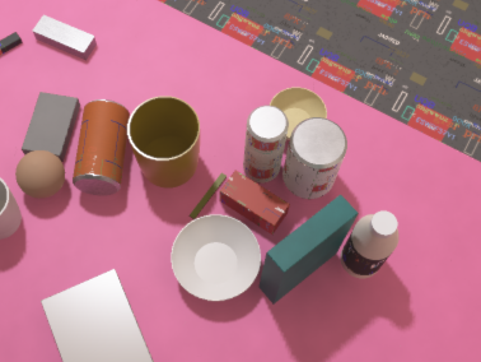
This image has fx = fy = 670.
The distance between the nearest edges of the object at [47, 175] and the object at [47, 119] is 7 millimeters.
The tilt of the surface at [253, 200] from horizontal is 0°.
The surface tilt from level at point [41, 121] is 0°.
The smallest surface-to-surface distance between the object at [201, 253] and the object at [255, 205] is 20 millimeters.
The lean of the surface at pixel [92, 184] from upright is 1°.
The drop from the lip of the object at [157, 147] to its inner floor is 100 millimeters.
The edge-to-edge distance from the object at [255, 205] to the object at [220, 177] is 13 millimeters.
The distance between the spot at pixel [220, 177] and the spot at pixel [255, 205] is 80 millimeters.
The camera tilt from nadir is 24°.
